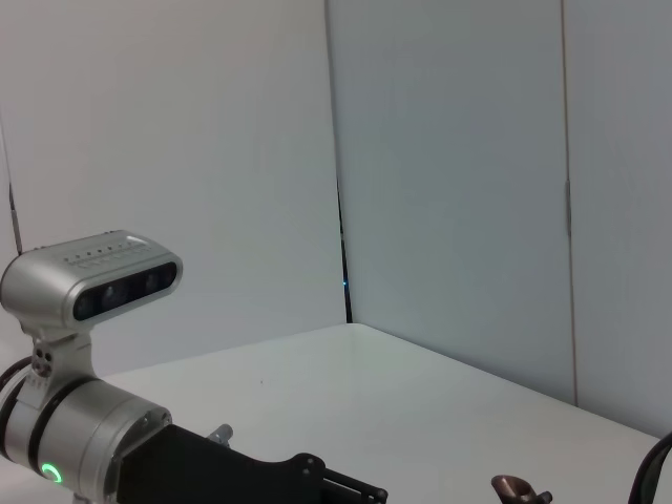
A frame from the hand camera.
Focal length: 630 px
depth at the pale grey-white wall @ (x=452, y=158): 27.1 in.
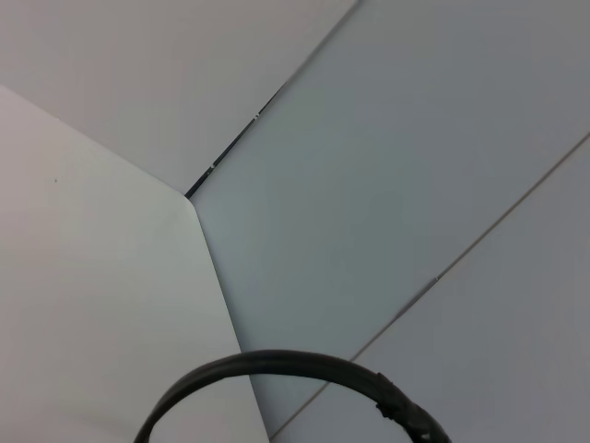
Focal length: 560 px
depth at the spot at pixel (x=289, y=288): 22.7 in.
